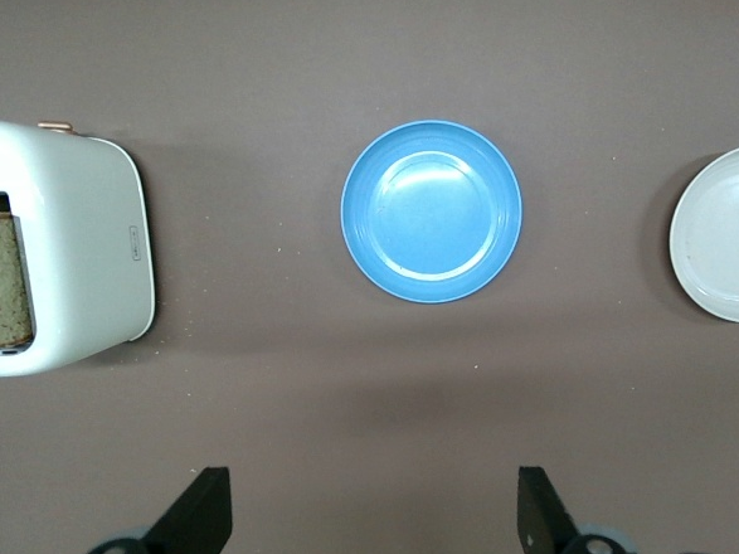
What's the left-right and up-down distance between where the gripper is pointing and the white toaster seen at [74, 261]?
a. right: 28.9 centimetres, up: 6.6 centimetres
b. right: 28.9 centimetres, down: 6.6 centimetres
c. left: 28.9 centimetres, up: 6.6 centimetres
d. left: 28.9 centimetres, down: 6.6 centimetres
c.
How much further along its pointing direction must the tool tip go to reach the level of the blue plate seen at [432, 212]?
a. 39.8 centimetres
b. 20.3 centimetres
a.
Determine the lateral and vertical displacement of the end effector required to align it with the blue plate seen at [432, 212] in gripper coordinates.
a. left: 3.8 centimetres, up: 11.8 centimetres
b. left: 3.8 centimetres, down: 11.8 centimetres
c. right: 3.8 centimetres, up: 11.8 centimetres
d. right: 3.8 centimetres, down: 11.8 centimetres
c.
